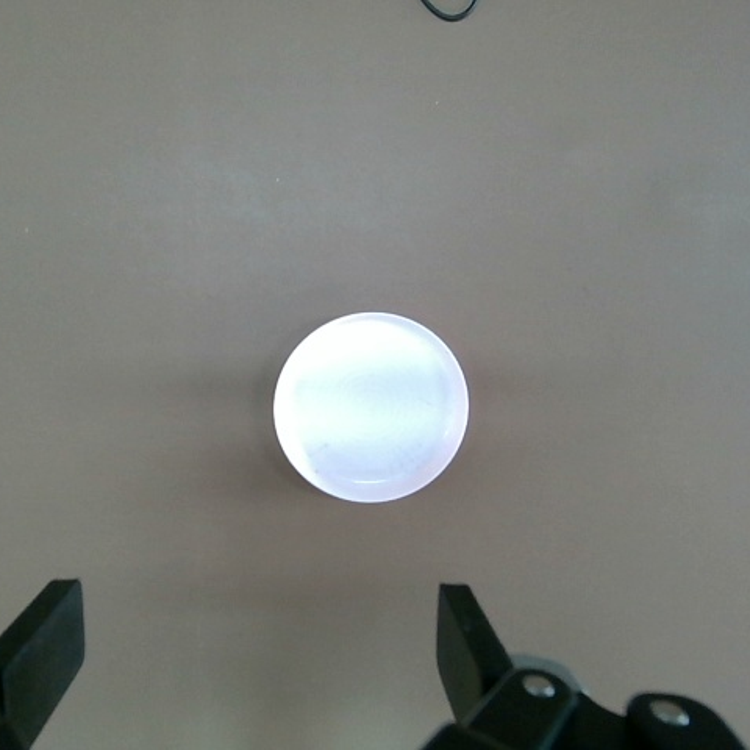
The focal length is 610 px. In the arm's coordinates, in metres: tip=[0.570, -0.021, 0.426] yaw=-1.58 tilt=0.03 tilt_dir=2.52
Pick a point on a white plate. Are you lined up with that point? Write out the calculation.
White plate: pixel (372, 391)
Going straight down, the gripper lands at: (296, 378)
Gap right in the picture ≈ 0.074 m
Gap up in the picture ≈ -0.014 m
Picture right, in the arm's axes = (cos(yaw), sin(yaw)) = (cos(-1.58), sin(-1.58)) = (-0.009, -1.000)
Picture up, in the arm's axes = (-sin(yaw), cos(yaw)) = (1.000, -0.009)
Move = gap right × picture right + gap up × picture up = 0.074 × (-0.009, -1.000) + (-0.014) × (1.000, -0.009) = (-0.015, -0.074) m
Target = tip + move = (0.570, -0.021) + (-0.015, -0.074) = (0.555, -0.095) m
Length of the move = √((-0.015)² + (-0.074)²) = 0.076 m
Lined up (within 0.02 m)? 0.076 ≥ 0.02, so no
